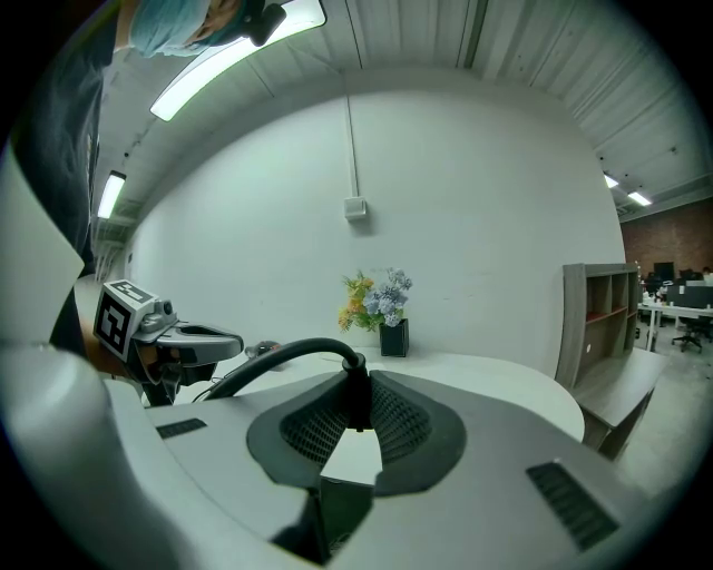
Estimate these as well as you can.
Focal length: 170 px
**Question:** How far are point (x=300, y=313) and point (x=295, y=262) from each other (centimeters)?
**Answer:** 24.6 cm

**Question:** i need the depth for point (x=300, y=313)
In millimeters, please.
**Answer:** 772 mm

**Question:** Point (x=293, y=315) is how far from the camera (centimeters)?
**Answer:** 78.0 cm

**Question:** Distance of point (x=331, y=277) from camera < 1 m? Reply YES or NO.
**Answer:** YES

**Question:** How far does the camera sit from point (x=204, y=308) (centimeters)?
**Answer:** 93.2 cm

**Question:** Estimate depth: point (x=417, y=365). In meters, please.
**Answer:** 0.492 m

